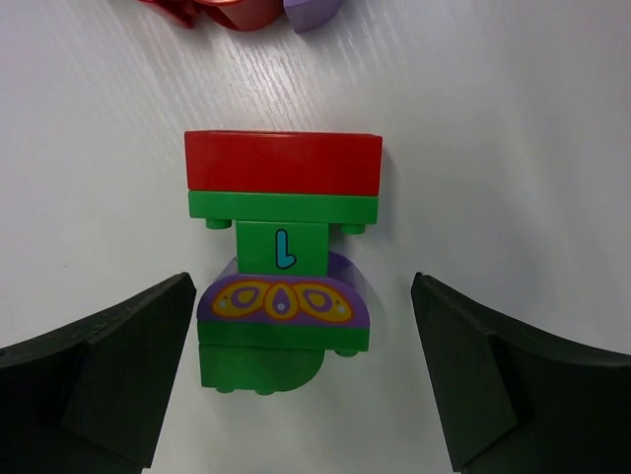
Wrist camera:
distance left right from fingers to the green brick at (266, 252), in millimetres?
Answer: Left: 11 millimetres.
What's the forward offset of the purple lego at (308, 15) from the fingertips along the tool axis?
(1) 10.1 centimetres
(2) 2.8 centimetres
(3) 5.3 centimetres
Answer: 3
